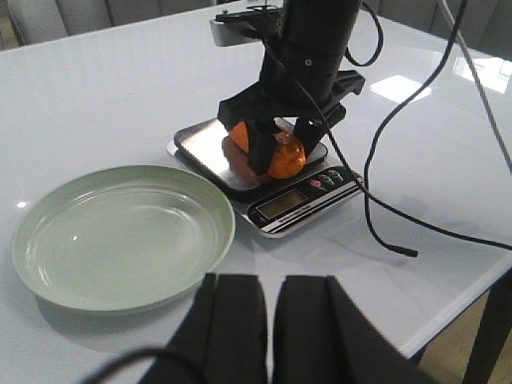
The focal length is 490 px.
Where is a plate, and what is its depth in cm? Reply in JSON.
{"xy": [125, 238], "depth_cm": 47.2}
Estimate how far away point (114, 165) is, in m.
0.579
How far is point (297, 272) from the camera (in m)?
0.457
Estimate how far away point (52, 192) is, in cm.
48.4
